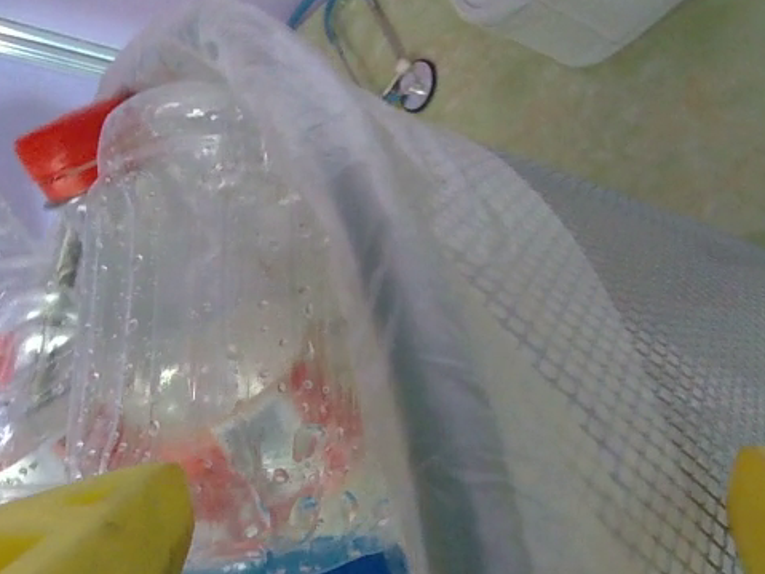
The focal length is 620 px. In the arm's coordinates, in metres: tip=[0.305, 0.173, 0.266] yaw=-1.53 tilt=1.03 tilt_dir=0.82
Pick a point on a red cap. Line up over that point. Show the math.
Red cap: at (67, 154)
Where the gripper would land: (458, 486)
Gap right in the image ≈ -0.099 m
Gap up in the image ≈ 0.074 m
Image right, in the arm's axes = (cos(yaw), sin(yaw)) = (cos(-1.53), sin(-1.53)) = (0.041, -0.999)
Image up, in the arm's axes = (-sin(yaw), cos(yaw)) = (0.999, 0.041)
Move = gap right * image right + gap up * image up = -0.099 * (0.041, -0.999) + 0.074 * (0.999, 0.041) = (0.070, 0.102) m
New position = tip + move = (0.305, 0.173) + (0.070, 0.102) = (0.375, 0.275) m
Length of the move = sqrt(0.070^2 + 0.102^2) = 0.124 m
Lined up before moving (within 0.02 m)? 0.124 >= 0.02, so no
